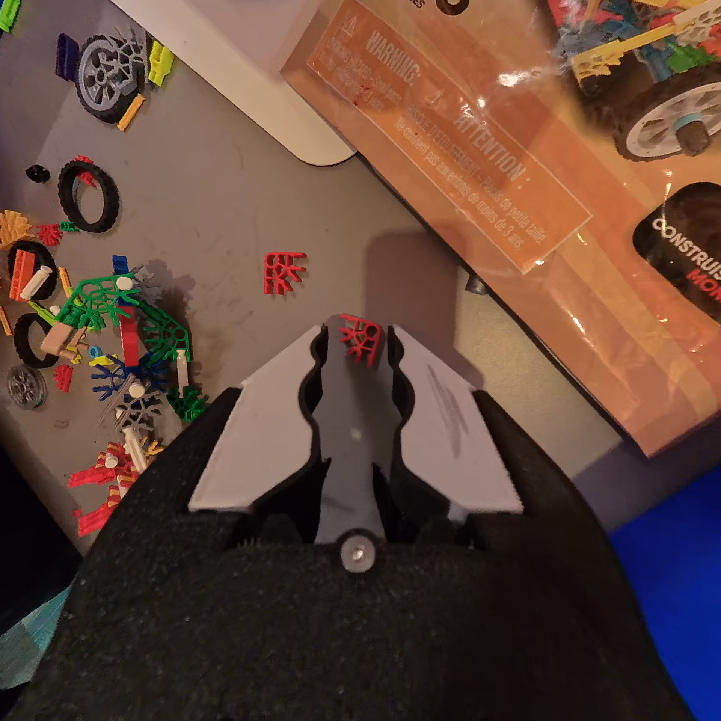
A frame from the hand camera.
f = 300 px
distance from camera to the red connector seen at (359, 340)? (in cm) about 16.7 cm
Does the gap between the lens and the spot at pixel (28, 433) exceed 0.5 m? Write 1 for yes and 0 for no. 0
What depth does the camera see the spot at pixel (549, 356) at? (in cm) about 14.4 cm
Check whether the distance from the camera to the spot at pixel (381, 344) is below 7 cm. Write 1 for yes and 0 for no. 0
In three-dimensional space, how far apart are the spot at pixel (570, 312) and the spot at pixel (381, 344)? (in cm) about 8.7 cm
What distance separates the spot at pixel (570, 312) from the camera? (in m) about 0.121 m
